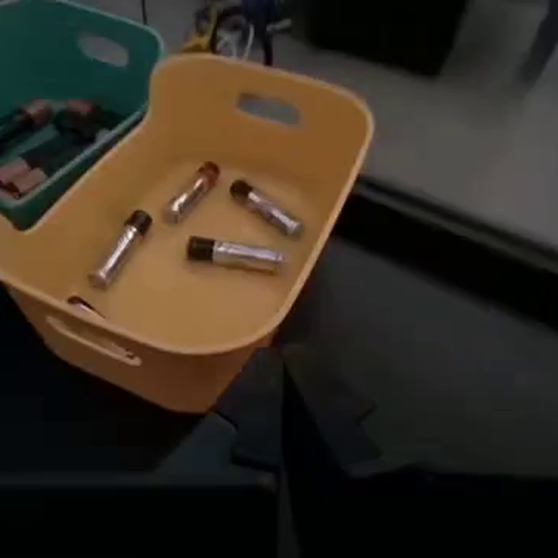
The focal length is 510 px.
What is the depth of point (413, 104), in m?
1.927
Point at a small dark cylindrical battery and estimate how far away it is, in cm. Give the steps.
Position in the image: (233, 254)
Edges: (186, 247), (284, 262)
Size in pixels = √((284 − 186)² + (262 − 247)²) = 99 px
Actual size ≈ 4.5 cm
Depth = focal length × actual size ÷ size in pixels = 510 × 4.5 ÷ 99 = 23.2 cm
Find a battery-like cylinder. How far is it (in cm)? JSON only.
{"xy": [245, 194], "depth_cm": 25.2}
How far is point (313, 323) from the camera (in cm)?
21.6
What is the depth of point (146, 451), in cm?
17.6
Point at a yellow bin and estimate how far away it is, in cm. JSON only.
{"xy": [256, 118], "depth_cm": 24.5}
